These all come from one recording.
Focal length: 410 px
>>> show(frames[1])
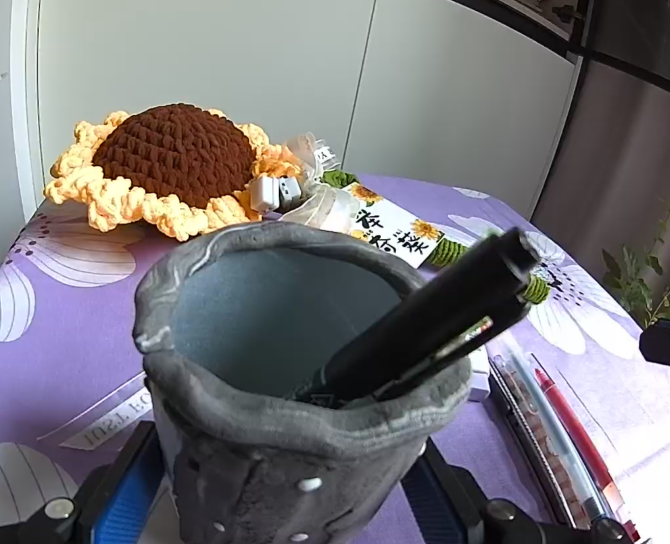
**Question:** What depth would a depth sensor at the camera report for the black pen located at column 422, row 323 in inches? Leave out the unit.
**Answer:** 2.7

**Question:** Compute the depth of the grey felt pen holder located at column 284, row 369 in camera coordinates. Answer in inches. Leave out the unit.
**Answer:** 4.4

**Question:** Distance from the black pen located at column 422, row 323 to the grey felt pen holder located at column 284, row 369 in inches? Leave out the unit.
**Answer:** 2.2

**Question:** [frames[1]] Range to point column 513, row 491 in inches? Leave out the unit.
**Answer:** 6.3

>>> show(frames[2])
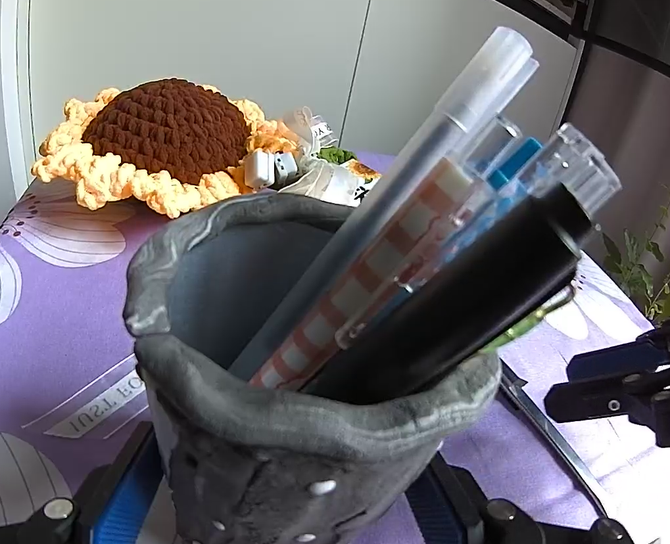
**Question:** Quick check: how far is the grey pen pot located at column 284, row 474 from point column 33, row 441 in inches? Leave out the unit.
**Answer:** 5.1

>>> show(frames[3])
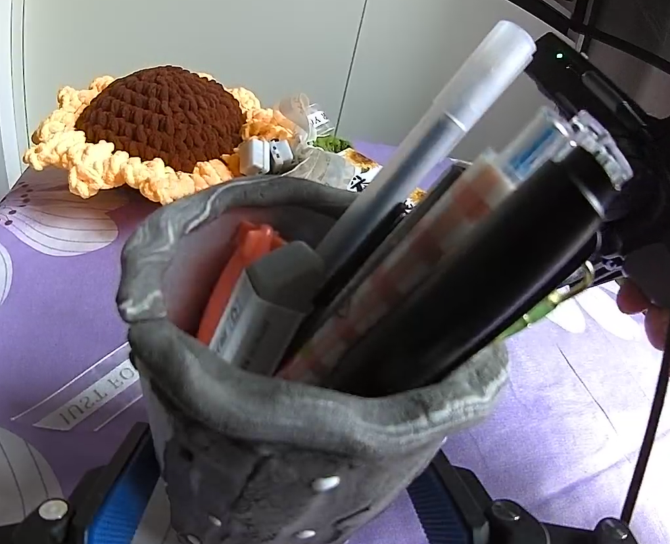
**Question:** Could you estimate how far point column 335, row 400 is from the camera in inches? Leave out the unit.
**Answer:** 1.9

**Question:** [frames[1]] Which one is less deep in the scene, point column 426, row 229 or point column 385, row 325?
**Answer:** point column 385, row 325

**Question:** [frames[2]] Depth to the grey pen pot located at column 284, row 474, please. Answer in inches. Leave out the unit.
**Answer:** 2.1

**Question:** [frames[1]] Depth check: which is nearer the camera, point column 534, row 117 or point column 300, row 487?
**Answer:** point column 300, row 487

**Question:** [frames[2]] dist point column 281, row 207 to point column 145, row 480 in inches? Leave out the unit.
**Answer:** 3.1

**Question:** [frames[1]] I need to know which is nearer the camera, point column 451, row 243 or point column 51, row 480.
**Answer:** point column 51, row 480

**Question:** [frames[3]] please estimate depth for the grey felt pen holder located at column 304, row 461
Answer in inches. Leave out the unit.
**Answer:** 1.9

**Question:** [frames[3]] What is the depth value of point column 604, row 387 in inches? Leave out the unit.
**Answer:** 8.9

